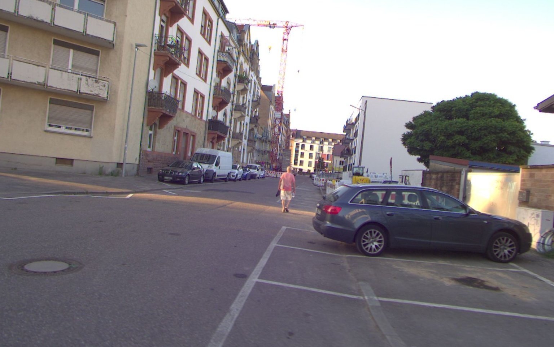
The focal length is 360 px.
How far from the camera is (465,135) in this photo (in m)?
19.5

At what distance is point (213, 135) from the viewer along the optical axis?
35804 mm

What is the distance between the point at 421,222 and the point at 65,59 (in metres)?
18.6

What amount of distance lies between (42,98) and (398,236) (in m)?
18.1

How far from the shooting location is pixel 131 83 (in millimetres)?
20805

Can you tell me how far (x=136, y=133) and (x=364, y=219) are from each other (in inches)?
727

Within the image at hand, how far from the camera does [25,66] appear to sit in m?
16.3

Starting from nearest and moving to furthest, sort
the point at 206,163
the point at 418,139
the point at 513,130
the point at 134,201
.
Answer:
the point at 134,201
the point at 513,130
the point at 418,139
the point at 206,163

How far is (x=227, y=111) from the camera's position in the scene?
43068 mm

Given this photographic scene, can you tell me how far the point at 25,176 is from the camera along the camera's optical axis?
14518 millimetres

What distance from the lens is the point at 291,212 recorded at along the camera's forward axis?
13.7 meters

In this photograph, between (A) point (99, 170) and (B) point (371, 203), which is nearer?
(B) point (371, 203)

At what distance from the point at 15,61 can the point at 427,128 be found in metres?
21.1

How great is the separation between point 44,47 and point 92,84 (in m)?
2.71

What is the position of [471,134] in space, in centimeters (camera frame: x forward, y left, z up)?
(1931, -1069, 206)

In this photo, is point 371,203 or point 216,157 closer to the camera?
point 371,203

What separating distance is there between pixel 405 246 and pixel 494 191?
7.66 metres

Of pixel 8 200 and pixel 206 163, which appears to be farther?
pixel 206 163

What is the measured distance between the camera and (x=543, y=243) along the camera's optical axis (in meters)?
9.03

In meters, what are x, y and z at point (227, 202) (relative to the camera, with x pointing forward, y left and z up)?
(13.81, 1.89, -1.09)

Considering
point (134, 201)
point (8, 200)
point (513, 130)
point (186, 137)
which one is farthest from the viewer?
point (186, 137)

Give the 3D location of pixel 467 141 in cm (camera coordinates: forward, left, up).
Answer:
(1945, -1055, 169)

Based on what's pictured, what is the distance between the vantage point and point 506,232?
7.65 metres
